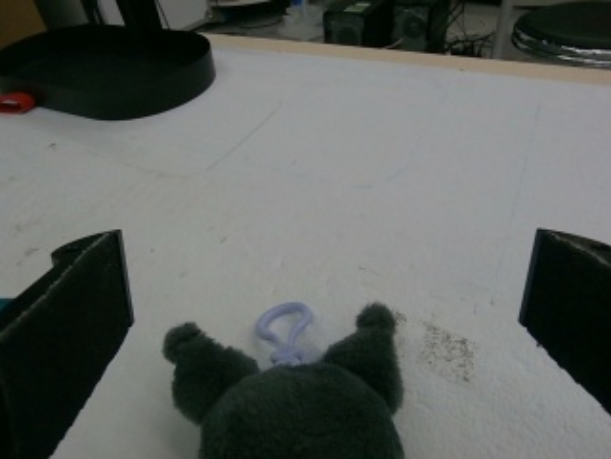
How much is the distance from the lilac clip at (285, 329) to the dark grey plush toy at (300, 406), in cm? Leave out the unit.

7.8

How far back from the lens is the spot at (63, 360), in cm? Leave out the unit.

6.6

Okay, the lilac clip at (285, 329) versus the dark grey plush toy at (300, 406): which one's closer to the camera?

dark grey plush toy

